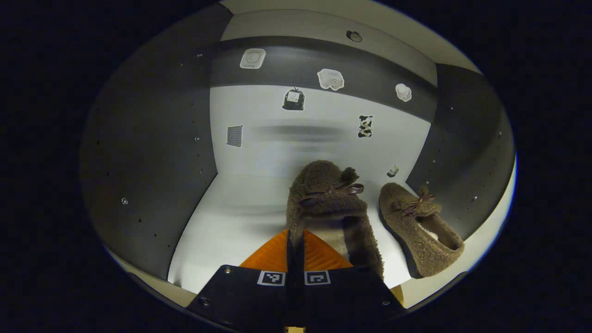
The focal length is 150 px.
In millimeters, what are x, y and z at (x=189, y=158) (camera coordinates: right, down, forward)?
(-160, -17, 180)

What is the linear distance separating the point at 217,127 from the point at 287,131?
0.433 feet

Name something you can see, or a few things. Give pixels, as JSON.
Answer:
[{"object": "fuzzy brown slipper", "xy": [330, 208]}]

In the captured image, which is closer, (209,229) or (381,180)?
(209,229)

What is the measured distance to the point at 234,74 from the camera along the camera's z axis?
0.18 meters

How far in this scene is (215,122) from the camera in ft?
0.75

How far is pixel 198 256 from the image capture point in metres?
0.12

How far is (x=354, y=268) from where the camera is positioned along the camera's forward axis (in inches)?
2.46

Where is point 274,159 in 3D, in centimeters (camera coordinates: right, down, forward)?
(-4.4, -2.0, 28.3)

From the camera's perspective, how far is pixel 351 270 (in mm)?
62

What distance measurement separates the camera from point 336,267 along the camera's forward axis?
2.87 inches

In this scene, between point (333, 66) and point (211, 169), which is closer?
point (333, 66)

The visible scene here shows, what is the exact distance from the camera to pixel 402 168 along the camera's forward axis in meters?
0.31

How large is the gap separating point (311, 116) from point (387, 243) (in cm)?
27.3

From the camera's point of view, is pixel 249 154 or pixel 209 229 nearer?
pixel 209 229

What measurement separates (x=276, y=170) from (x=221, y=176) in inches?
4.65

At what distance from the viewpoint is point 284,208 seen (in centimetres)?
23.0

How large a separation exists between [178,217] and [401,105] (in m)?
0.44
